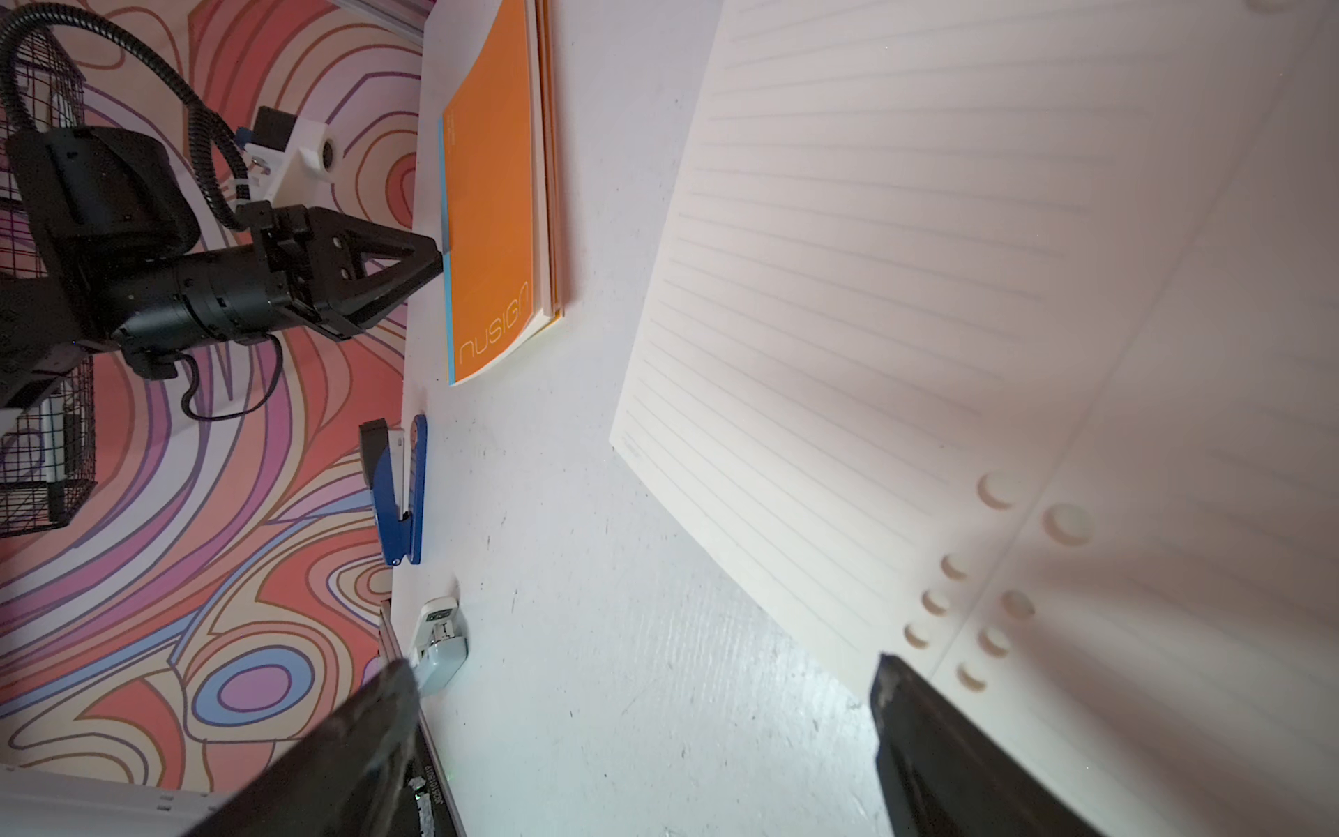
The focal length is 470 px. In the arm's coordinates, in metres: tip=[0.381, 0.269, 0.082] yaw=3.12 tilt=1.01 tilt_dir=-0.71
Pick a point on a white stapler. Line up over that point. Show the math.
White stapler: at (439, 642)
Where the gripper would land: (834, 622)
Gap right in the image ≈ -0.340 m
Gap up in the image ≈ -0.089 m
Image right, in the arm's axes = (cos(yaw), sin(yaw)) = (cos(3.12), sin(3.12)) = (-1.000, 0.022)
Image up, in the arm's axes = (-sin(yaw), cos(yaw)) = (-0.022, -1.000)
Move = gap right × image right + gap up × image up = -0.340 × (-1.000, 0.022) + (-0.089) × (-0.022, -1.000) = (0.342, 0.082) m
Target = tip + move = (0.381, 0.269) + (0.342, 0.082) = (0.723, 0.351) m
Length of the move = √(0.342² + 0.082²) = 0.352 m
Lined up to begin with (within 0.02 m)? 0.352 ≥ 0.02, so no
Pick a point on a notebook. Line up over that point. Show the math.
Notebook: at (493, 217)
Where the gripper would land: (834, 622)
Gap right in the image ≈ -0.222 m
Gap up in the image ≈ 0.197 m
Image right, in the arm's axes = (cos(yaw), sin(yaw)) = (cos(3.12), sin(3.12)) = (-1.000, 0.022)
Image up, in the arm's axes = (-sin(yaw), cos(yaw)) = (-0.022, -1.000)
Move = gap right × image right + gap up × image up = -0.222 × (-1.000, 0.022) + 0.197 × (-0.022, -1.000) = (0.218, -0.202) m
Target = tip + move = (0.381, 0.269) + (0.218, -0.202) = (0.599, 0.067) m
Length of the move = √(0.218² + (-0.202)²) = 0.297 m
Lined up to begin with (within 0.02 m)? 0.297 ≥ 0.02, so no
